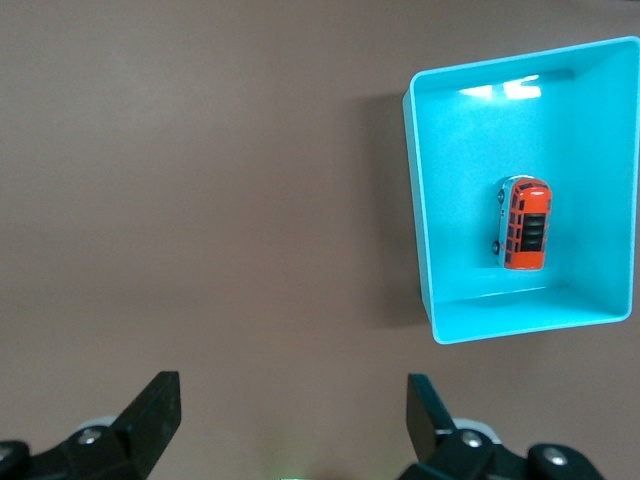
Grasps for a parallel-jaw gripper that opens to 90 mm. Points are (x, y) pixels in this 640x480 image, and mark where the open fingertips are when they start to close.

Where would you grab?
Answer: [[488, 218], [552, 226]]

